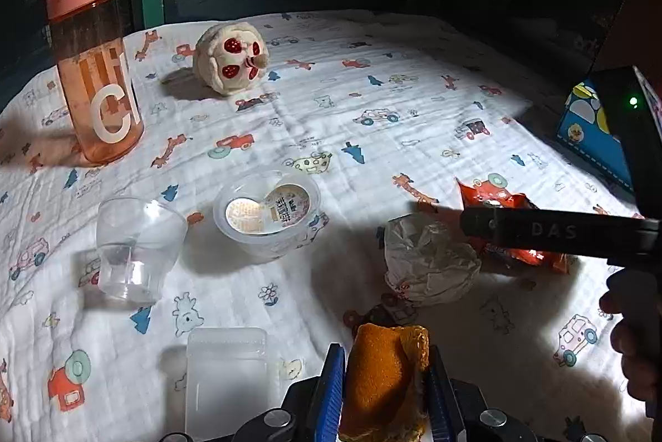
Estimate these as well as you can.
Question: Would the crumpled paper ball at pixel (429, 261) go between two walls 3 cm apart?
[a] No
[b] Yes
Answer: a

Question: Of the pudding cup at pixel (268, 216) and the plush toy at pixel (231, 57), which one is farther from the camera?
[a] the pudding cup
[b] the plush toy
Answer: b

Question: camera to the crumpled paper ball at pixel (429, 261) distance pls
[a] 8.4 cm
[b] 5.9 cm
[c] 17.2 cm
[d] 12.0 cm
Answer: c

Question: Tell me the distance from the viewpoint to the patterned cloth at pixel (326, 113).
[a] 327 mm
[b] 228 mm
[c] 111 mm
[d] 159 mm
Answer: a

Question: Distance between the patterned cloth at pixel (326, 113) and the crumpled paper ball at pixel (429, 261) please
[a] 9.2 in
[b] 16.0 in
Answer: a

